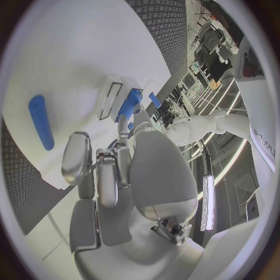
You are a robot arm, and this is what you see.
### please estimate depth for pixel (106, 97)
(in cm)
Approximately 8.9 centimeters.

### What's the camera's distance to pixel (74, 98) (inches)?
Somewhere near 2.5 inches.

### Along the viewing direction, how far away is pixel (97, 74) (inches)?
Maybe 2.7 inches.

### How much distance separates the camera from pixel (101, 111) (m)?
I'd estimate 0.102 meters.

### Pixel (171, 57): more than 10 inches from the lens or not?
No.

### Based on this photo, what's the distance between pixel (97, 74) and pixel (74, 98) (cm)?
The distance is about 3.2 centimeters.

